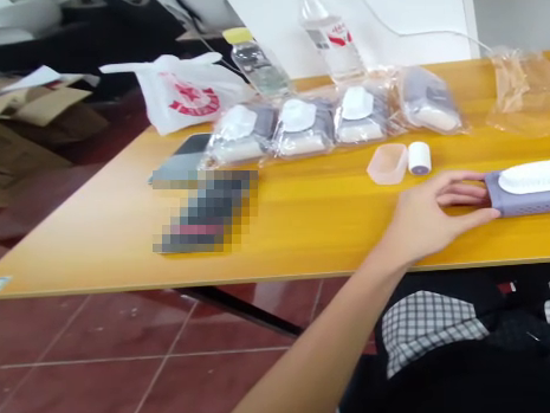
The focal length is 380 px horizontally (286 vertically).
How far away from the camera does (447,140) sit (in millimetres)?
495

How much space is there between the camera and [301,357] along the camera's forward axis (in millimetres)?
343

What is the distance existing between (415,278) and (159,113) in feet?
1.953

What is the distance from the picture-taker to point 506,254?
0.362 meters

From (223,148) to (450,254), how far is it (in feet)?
1.280

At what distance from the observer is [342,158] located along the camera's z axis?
22.36 inches

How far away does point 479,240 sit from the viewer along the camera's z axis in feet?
1.242

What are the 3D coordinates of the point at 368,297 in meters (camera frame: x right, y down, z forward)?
(0.078, 0.110, 0.351)

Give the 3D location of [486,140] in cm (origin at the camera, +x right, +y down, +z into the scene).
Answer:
(26.9, -12.0, 46.3)

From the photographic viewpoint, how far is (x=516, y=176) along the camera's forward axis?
1.098ft

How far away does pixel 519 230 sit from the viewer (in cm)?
35.4

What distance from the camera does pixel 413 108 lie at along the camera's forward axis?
501 mm

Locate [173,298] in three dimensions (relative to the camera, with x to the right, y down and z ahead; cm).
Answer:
(-31.6, 43.1, 170.6)

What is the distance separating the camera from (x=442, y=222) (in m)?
0.339

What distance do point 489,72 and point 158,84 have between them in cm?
58.3
